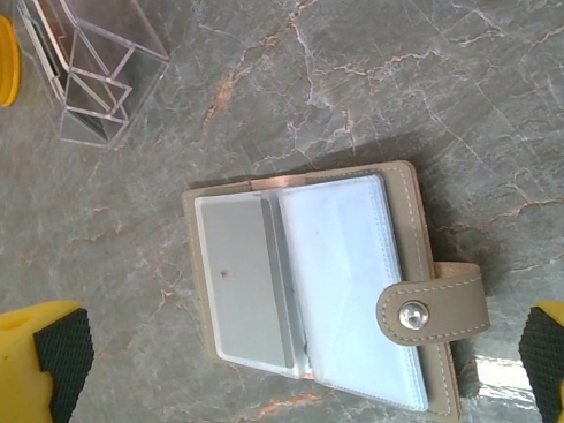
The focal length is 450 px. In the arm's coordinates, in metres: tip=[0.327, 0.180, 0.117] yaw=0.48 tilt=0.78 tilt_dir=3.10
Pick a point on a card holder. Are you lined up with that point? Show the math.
Card holder: at (443, 293)
Where the gripper would land if lowered straight down: (480, 226)
Gap right in the image ≈ -0.001 m
Gap up in the image ≈ -0.017 m
Image right, in the arm's axes = (cos(yaw), sin(yaw)) = (cos(0.48), sin(0.48)) = (0.887, 0.462)
Image up, in the arm's axes = (-sin(yaw), cos(yaw)) = (-0.462, 0.887)
Move = gap right × image right + gap up × image up = -0.001 × (0.887, 0.462) + (-0.017) × (-0.462, 0.887) = (0.007, -0.016) m
Goal = tip + move = (0.327, 0.180) + (0.007, -0.016) = (0.334, 0.164) m
Length of the move = √(0.007² + (-0.016)²) = 0.017 m
Lined up (within 0.02 m)? 0.017 < 0.02, so yes
